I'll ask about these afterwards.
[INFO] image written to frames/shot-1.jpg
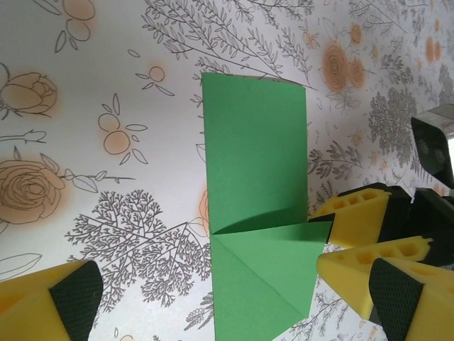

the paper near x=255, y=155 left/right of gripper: Right
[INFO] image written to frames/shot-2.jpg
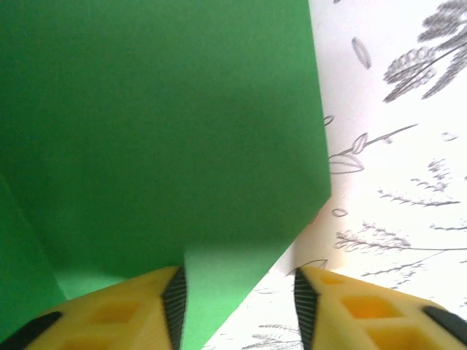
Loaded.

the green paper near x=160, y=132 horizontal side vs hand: Left
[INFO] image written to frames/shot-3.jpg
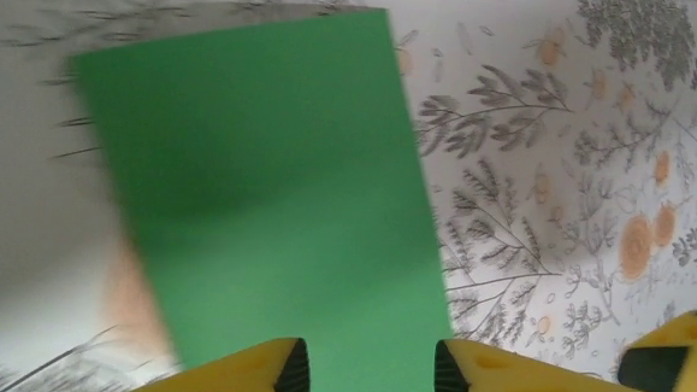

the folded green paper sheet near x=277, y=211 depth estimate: 0.14 m
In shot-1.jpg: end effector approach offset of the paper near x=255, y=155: 0.11 m
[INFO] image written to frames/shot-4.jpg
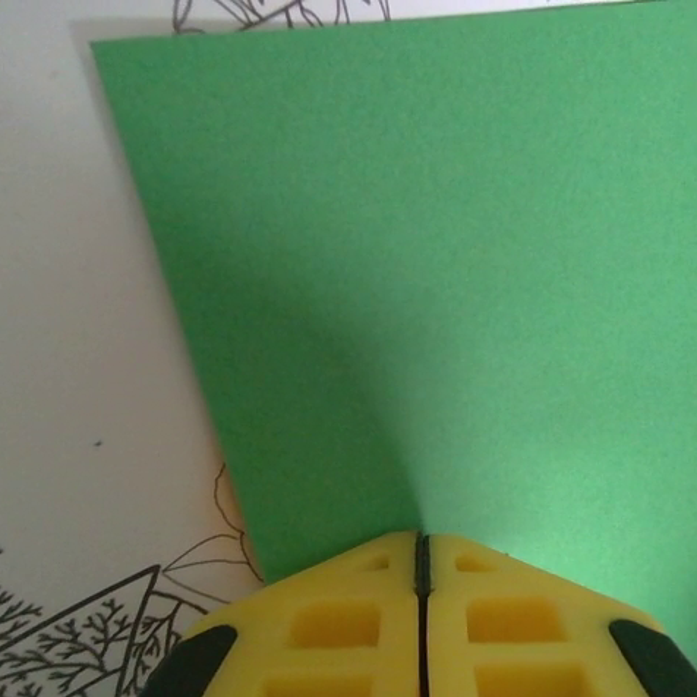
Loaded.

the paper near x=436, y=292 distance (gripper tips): 0.04 m
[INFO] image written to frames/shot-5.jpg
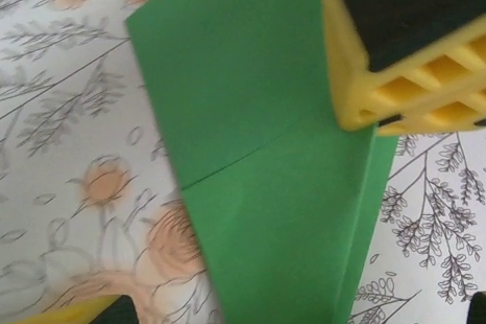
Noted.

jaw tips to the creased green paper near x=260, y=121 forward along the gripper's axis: 0.07 m
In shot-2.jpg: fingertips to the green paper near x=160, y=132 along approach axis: 0.01 m
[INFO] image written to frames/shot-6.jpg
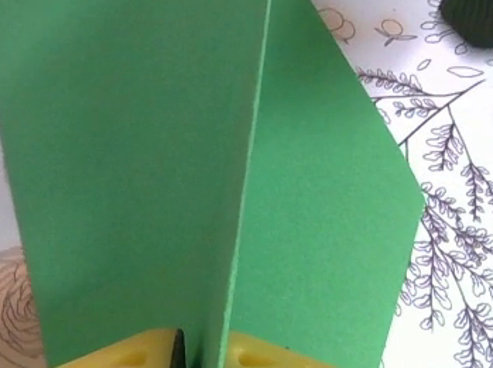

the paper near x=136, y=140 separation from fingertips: 0.06 m
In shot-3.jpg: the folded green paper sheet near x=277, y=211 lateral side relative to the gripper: Left
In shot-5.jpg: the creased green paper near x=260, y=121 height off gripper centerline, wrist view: 0.02 m up
